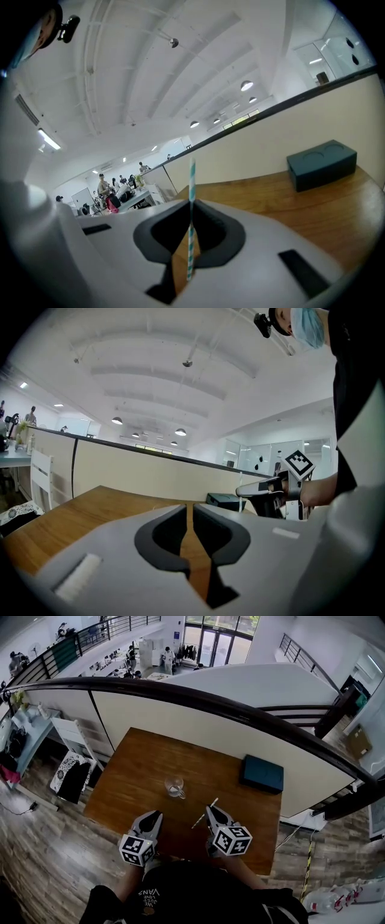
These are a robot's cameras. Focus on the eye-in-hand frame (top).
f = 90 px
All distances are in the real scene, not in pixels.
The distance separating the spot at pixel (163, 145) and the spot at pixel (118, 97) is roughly 3.65 m.
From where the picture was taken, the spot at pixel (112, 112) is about 2.54 m away.
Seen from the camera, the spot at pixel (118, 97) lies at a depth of 2.22 m.
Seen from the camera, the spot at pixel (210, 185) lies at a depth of 0.59 m.
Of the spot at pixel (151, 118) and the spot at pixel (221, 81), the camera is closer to the spot at pixel (221, 81).
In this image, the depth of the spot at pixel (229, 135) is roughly 0.43 m.
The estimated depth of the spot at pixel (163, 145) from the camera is 5.56 m.
